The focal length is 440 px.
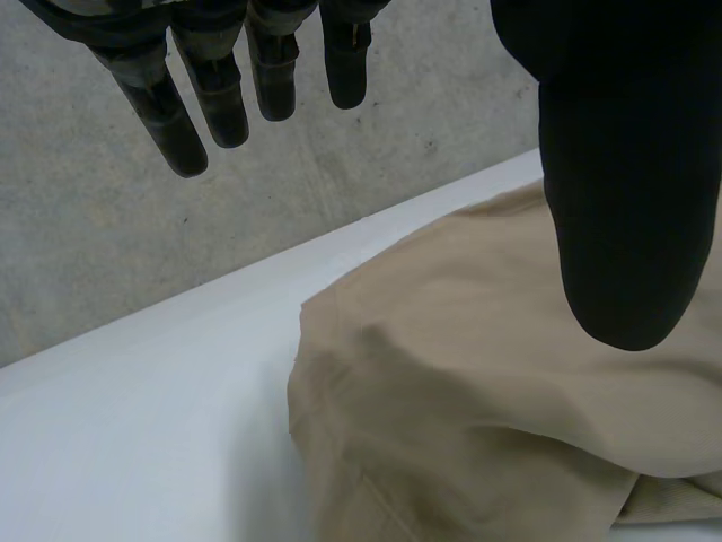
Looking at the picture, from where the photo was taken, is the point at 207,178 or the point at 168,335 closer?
the point at 168,335

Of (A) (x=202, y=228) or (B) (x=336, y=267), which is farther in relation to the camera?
(A) (x=202, y=228)

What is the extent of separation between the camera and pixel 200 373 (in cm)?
38.5

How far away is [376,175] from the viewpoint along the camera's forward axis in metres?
0.745

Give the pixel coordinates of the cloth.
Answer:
[451,419]

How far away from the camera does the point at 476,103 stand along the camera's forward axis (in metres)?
0.779

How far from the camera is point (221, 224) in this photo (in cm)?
67.9

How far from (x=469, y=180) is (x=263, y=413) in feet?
1.942

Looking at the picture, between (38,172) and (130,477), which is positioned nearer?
(130,477)

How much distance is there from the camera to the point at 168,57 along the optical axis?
604 mm

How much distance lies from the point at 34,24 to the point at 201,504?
626 millimetres

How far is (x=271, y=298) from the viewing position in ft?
1.678

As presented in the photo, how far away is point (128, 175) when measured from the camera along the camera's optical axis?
0.621 metres

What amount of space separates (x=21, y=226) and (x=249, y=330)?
0.396 metres

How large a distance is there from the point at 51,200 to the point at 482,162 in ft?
2.244

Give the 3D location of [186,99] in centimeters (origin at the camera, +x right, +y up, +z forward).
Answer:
(-24.8, 24.8, 62.3)

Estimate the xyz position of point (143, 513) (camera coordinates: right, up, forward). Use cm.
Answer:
(-12.0, -13.1, 24.2)

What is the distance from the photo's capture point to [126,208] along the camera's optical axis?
630mm
